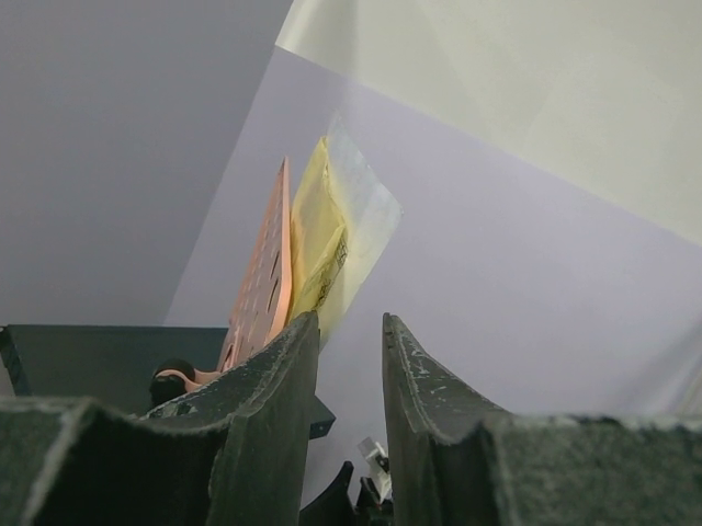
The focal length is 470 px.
How far does the spot at pixel (501, 305) sit from the spot at pixel (550, 376)? In centimetres, please.
15.8 centimeters

Answer this for the image: the spot at pixel (558, 29) closer to the camera than the spot at pixel (40, 368)? True or false?
false

What distance separates the spot at pixel (72, 243) from the camera? In centimetres, please.
79.6 centimeters

Tell me if the spot at pixel (354, 335) is beyond 230 centimeters from the camera. True or false?
false

Tell me the distance from the camera to the spot at pixel (683, 153). In centimetres, please.
80.2 centimeters

